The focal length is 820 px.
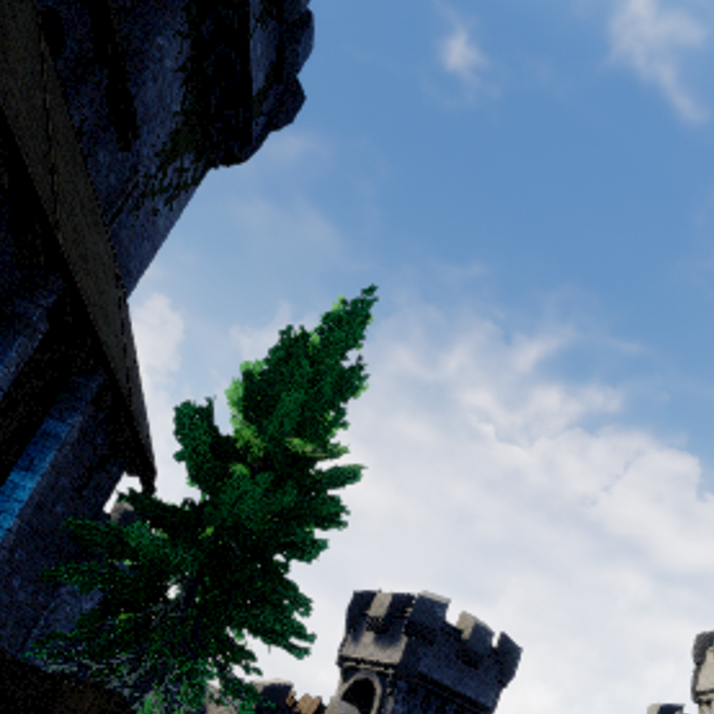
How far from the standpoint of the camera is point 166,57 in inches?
829

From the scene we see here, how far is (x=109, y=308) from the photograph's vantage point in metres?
16.2

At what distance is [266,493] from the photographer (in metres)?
16.0

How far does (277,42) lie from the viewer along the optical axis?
85.2 feet

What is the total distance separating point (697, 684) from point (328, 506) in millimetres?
37087

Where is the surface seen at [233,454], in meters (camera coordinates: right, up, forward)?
(-2.49, -2.17, 17.85)

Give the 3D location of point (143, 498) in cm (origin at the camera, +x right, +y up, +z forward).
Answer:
(-435, -308, 1787)

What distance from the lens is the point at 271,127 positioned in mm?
27997

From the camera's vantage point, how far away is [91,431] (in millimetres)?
16669

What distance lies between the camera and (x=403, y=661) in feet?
113

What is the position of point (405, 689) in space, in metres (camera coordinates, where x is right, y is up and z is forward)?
(2.23, -14.54, 34.45)

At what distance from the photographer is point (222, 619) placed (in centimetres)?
1596

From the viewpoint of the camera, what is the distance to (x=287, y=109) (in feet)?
92.8
